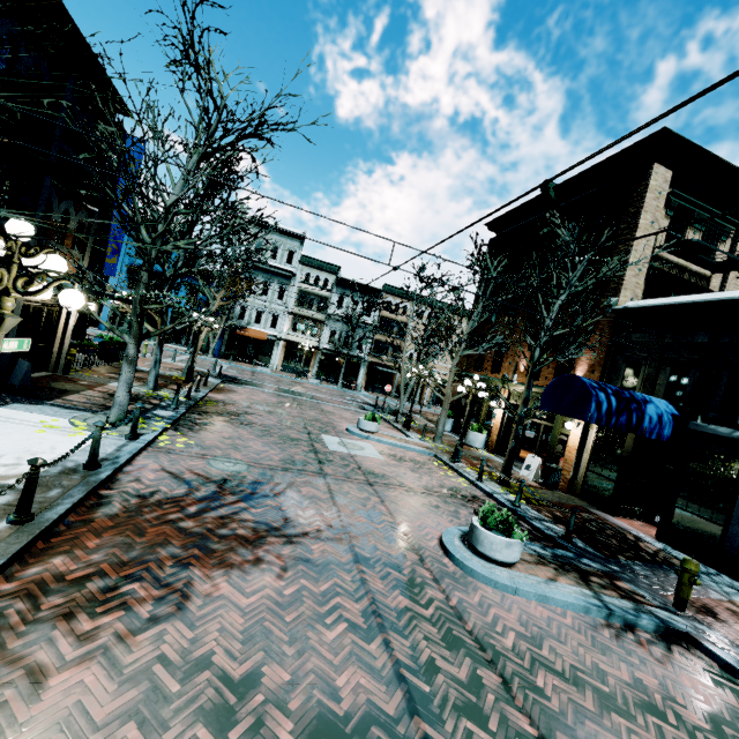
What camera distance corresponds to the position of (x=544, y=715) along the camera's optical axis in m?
4.00

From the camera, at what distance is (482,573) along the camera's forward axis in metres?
6.45

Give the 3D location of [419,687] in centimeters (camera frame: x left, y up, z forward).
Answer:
(-54, -340, 395)

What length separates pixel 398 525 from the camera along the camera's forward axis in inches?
312

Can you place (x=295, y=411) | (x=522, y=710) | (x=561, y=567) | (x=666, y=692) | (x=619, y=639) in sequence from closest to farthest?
(x=522, y=710), (x=666, y=692), (x=619, y=639), (x=561, y=567), (x=295, y=411)

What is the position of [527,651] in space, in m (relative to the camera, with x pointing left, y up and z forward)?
(-2.11, -3.78, 4.94)

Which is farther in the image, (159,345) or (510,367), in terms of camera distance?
(510,367)

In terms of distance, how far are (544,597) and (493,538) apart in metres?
1.15

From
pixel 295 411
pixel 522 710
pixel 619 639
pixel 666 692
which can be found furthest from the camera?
pixel 295 411

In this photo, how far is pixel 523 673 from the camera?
4.53 m

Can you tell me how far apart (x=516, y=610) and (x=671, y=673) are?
6.91 ft

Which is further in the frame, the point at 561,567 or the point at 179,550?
the point at 561,567

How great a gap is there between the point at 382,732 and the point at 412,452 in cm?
1248

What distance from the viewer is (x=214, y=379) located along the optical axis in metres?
21.2

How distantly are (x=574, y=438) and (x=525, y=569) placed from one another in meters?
9.16

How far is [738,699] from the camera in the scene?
16.6 feet

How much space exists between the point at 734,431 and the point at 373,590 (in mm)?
10933

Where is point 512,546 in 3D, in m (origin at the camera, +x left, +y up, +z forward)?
(-2.64, -3.28, 6.84)

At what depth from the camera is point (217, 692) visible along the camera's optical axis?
3.36 metres

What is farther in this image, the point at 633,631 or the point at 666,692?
the point at 633,631

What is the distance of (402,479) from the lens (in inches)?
447

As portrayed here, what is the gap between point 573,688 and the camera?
14.7 ft

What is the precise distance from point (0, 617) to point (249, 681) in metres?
2.48
